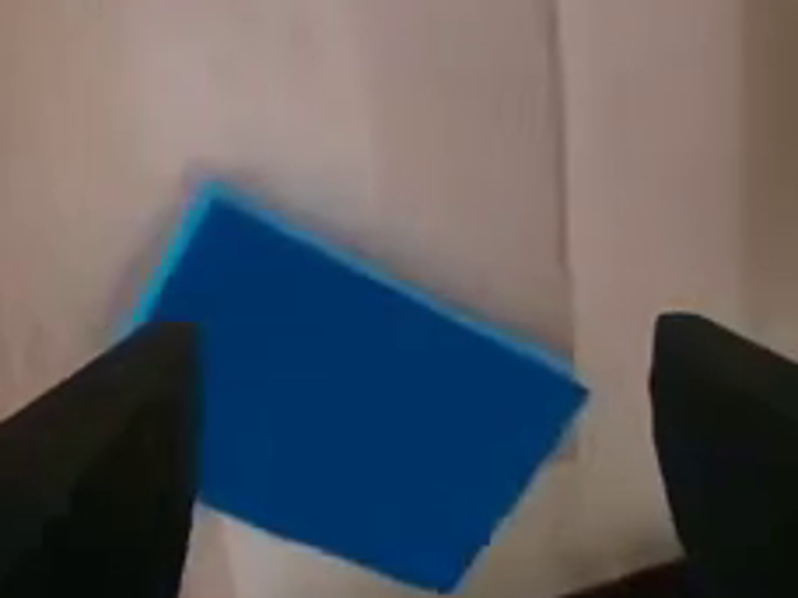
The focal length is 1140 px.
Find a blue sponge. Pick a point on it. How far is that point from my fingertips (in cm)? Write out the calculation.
Where the fingertips would meet: pixel (436, 376), depth ≈ 11.0 cm
Blue sponge: pixel (386, 414), depth ≈ 26.1 cm
Forward = object depth − fingertip depth = 26.1 − 11.0 = 15.1 cm
Right of the fingertips ≈ 0.3 cm
Down from the fingertips ≈ 3.5 cm
Total distance = √(forward² + right² + down²) = √(15.1² + 0.3² + 3.5²) = 15.5 cm
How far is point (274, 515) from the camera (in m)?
0.259
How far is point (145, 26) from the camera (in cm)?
22.8
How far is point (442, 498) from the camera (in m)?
0.271
